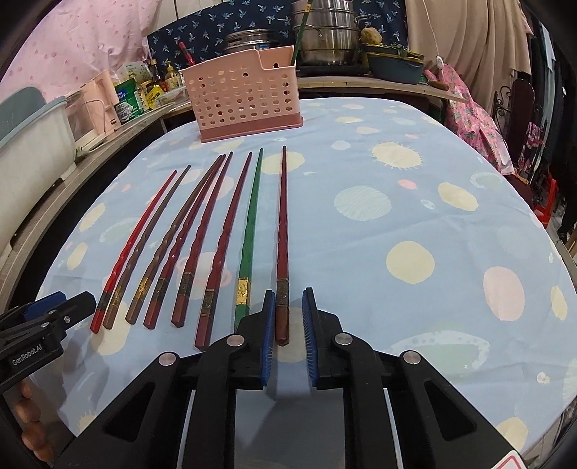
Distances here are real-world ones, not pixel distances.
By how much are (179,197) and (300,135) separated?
18.8 cm

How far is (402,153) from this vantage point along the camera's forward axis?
236 mm

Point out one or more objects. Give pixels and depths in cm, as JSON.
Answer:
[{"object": "pink basket", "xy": [245, 97], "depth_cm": 29.6}, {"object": "dark red chopstick", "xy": [282, 245], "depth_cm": 15.9}]

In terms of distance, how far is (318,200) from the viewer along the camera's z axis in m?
0.19

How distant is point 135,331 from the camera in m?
0.12

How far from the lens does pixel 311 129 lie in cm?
31.3

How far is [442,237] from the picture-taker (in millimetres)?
144

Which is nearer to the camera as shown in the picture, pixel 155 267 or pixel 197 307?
pixel 197 307

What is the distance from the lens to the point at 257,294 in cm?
13.7

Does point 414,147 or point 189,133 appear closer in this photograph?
point 414,147

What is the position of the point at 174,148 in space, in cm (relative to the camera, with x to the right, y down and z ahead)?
(-22.5, -18.2, 36.7)

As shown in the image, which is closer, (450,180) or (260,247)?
(260,247)

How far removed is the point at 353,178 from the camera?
20.8 centimetres

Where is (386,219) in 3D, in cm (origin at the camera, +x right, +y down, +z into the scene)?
(7.6, -1.8, 16.4)

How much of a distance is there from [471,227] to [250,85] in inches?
13.51

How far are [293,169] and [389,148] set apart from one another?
0.13 meters

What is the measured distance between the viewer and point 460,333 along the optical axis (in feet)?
0.31

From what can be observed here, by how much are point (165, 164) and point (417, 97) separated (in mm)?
870
